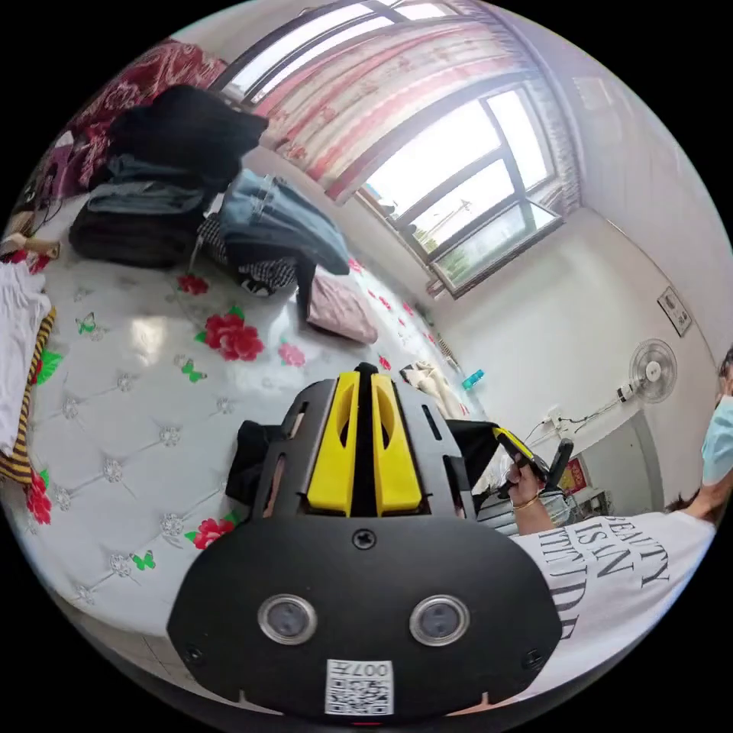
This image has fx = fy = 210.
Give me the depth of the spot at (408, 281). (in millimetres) 3001 millimetres.
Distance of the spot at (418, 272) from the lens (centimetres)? 290.6 centimetres.
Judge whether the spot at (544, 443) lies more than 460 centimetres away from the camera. No.
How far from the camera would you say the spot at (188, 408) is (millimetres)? 407 millimetres.
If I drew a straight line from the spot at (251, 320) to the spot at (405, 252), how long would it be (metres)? 2.540 metres.
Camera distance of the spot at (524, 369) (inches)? 95.8 inches.
